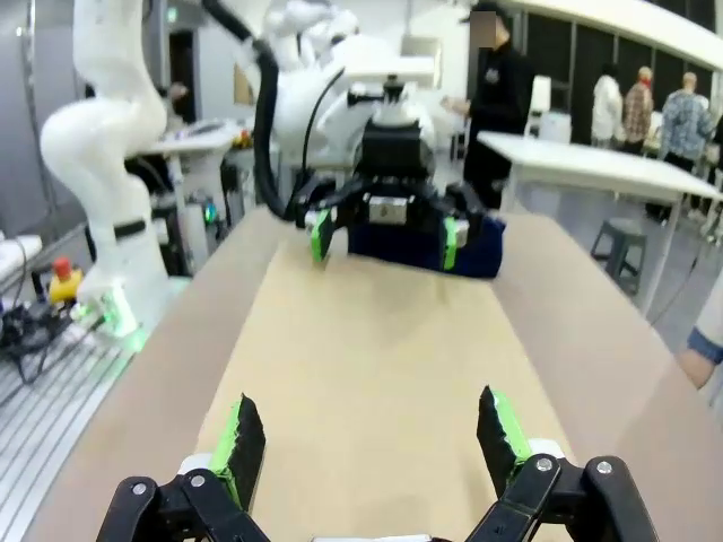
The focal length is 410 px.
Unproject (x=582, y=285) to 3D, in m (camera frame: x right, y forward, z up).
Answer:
(0.314, 0.528, -0.006)

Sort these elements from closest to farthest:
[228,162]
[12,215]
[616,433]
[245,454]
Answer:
[245,454], [616,433], [228,162], [12,215]

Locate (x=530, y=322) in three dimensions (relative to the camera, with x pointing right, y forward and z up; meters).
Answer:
(0.195, 0.447, -0.048)

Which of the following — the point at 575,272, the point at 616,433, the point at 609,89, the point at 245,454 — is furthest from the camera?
the point at 609,89

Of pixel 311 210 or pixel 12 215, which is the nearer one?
pixel 311 210

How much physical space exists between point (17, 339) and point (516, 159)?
5.038 ft

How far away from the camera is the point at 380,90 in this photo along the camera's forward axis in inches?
13.84

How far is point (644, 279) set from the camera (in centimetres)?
220.9

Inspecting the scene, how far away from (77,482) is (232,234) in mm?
494

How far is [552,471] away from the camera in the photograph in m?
0.090

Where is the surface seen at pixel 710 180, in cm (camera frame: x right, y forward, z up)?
(343.3, 290.9, 99.6)

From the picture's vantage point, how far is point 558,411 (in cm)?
32.3

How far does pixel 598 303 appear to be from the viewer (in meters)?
0.485

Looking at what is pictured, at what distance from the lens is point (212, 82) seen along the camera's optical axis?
193.94 inches

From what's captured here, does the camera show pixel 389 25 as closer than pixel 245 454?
No

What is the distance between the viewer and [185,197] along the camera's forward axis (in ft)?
7.163

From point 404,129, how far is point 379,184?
5.8 centimetres

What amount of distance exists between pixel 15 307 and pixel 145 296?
0.337 metres

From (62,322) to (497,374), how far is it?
2.388ft

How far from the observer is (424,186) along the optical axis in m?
0.354

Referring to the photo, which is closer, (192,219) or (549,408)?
(549,408)

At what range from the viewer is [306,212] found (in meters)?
0.323

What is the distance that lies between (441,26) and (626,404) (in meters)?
5.734
